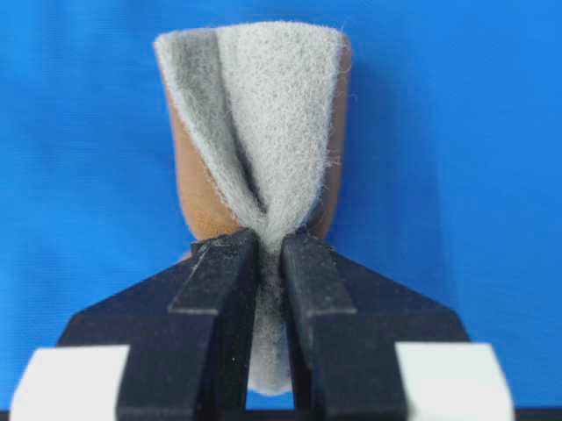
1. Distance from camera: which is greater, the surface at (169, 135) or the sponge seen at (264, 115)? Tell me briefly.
The more distant is the surface at (169, 135).
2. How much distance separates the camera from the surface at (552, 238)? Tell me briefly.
That's 0.178 metres.
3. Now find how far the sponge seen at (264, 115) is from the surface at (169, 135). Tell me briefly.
0.043 metres or so.
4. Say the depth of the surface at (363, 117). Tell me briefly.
Roughly 0.180 metres from the viewpoint.
